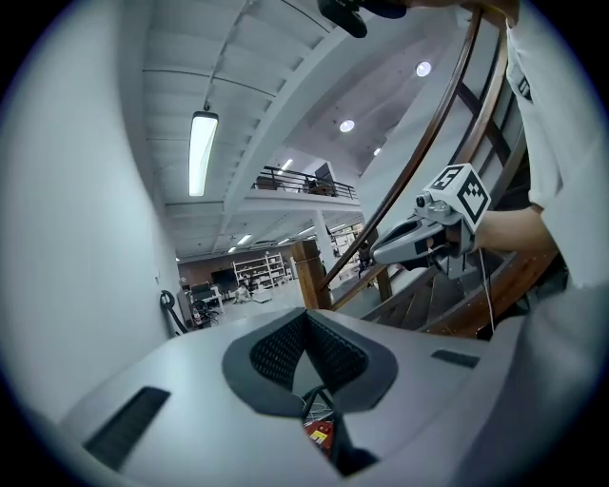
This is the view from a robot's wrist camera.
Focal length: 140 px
Operator: pixel column 174, row 249 or pixel column 300, row 274 nearer to camera
1. pixel column 300, row 274 2. pixel column 174, row 249
Robot: 1.
Operator: pixel column 222, row 211 or pixel column 309, row 167 nearer to camera
1. pixel column 309, row 167 2. pixel column 222, row 211
Robot: 2.
Operator: pixel column 256, row 303 or pixel column 395, row 312 nearer to camera
1. pixel column 256, row 303 2. pixel column 395, row 312
Robot: 2.
